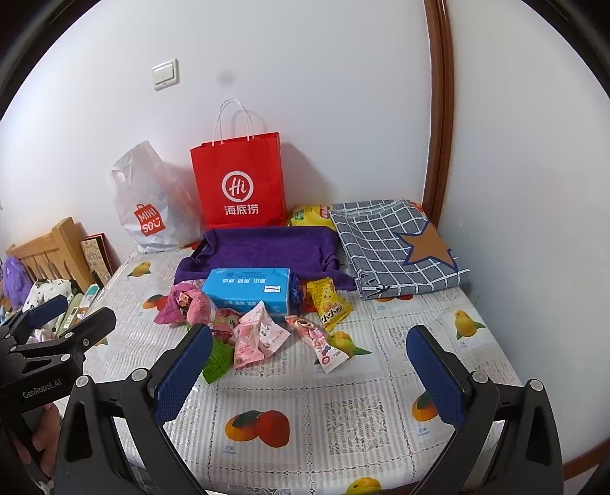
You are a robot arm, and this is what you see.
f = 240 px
Q: For this image, determine the depth of the long pink-red stick packet at pixel (x=324, y=342). Use a full sentence.
A: The camera depth at the long pink-red stick packet at pixel (x=324, y=342) is 13.2 inches.
Q: Length of the straight line joining the point at (x=305, y=379) and the long pink-red stick packet at pixel (x=324, y=342)? Use a full sentence.
A: The distance from the point at (x=305, y=379) to the long pink-red stick packet at pixel (x=324, y=342) is 2.5 inches.
Q: what's the gap in depth from the point at (x=251, y=409) to the point at (x=285, y=188)
Use a full sentence.
A: The depth gap between the point at (x=251, y=409) and the farther point at (x=285, y=188) is 16.7 inches.
Q: Let me know the depth of the point at (x=467, y=286). Use a full sentence.
A: From the viewpoint of this photo, the point at (x=467, y=286) is 21.9 inches away.
